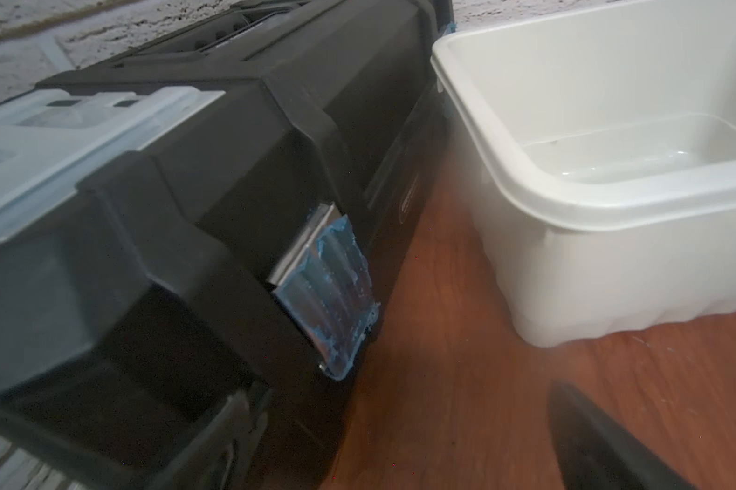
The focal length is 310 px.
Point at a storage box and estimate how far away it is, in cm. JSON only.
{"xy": [658, 124], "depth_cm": 32.9}
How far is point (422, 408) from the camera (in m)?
0.202
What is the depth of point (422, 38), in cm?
25.3
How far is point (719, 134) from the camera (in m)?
0.317
